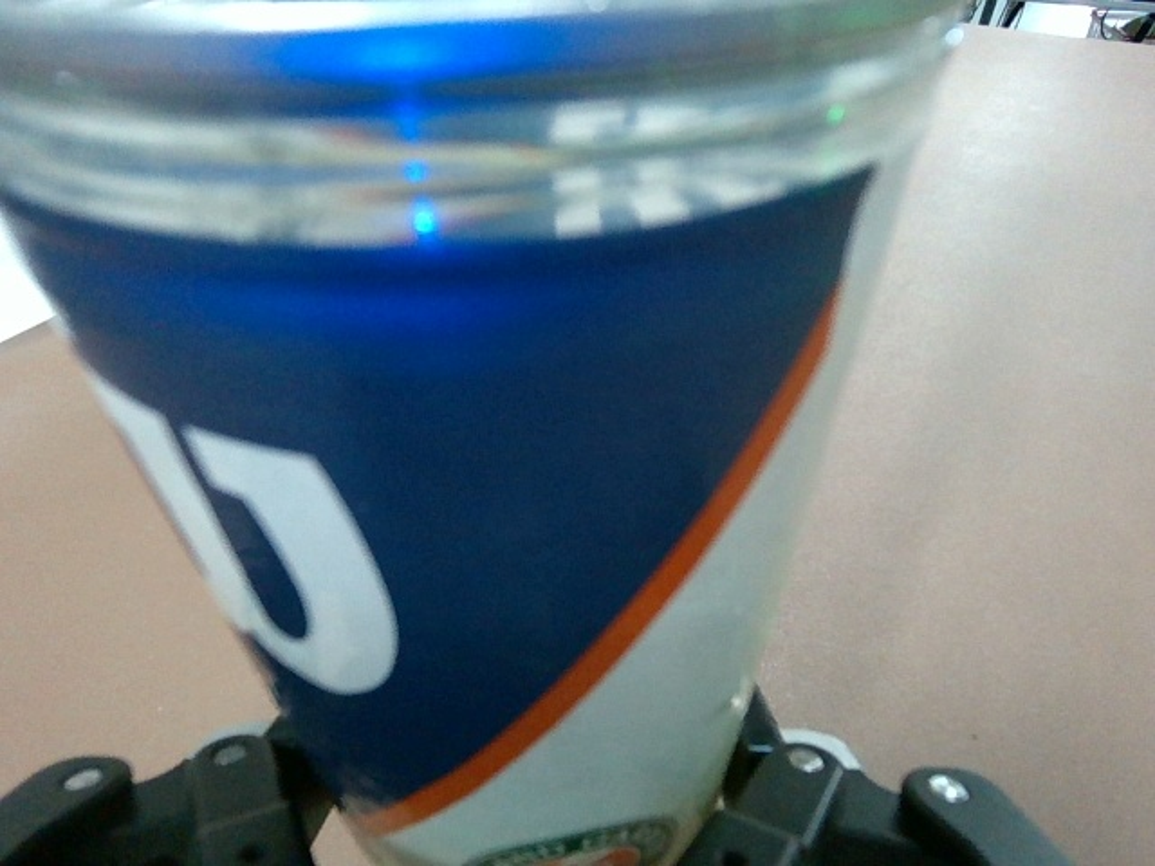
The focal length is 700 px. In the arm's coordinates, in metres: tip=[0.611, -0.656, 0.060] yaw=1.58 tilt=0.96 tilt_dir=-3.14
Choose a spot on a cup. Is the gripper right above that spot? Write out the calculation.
Cup: at (446, 298)
Spot straight below the gripper: (539, 705)
Error right in the image: about -0.004 m
Error up in the image: about -0.019 m (measured parallel to the ground, though from here the point appears above the landing spot)
Image right, in the arm's axes = (cos(yaw), sin(yaw)) = (cos(1.58), sin(1.58)) = (-0.009, 1.000)
Image up, in the arm's axes = (-sin(yaw), cos(yaw)) = (-1.000, -0.009)
Move = error right * image right + error up * image up = -0.004 * (-0.009, 1.000) + (-0.019) * (-1.000, -0.009) = (0.019, -0.004) m
Goal = tip + move = (0.611, -0.656) + (0.019, -0.004) = (0.630, -0.660) m
Distance to move = sqrt(0.019^2 + (-0.004)^2) = 0.019 m
Lined up (within 0.02 m)? 0.019 < 0.02, so yes
